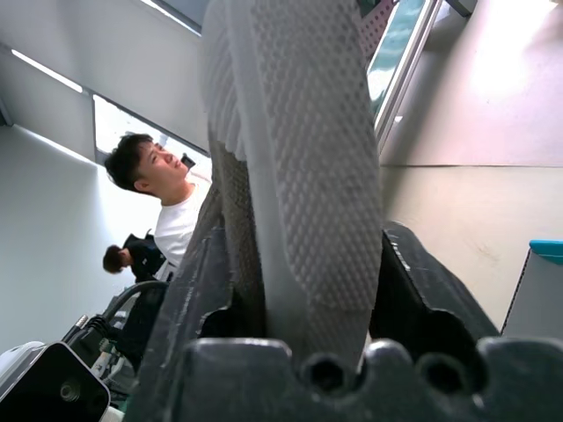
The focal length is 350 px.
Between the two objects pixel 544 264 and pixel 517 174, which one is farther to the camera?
pixel 517 174

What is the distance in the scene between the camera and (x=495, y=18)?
40.6cm

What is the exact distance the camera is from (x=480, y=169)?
32.2cm

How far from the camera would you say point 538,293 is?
0.624ft

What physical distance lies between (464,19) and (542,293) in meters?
0.416

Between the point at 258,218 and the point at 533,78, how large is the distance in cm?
37.4

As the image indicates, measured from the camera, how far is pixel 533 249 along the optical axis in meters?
0.196

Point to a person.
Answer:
(163, 194)

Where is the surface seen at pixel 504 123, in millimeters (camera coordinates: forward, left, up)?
(322, -213, 81)

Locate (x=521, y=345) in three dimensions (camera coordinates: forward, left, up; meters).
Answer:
(0.060, -0.043, -0.024)

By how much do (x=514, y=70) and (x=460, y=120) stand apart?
6.4 cm

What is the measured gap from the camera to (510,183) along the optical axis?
287 millimetres

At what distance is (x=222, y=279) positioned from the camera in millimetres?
66

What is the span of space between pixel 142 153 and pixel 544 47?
0.942 meters

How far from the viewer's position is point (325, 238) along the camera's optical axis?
0.059m

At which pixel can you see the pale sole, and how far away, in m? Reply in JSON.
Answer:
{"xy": [299, 158], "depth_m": 0.059}

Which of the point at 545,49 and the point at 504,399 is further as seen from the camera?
the point at 545,49

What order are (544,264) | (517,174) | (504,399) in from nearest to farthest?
(504,399)
(544,264)
(517,174)

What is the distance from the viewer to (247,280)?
0.066m
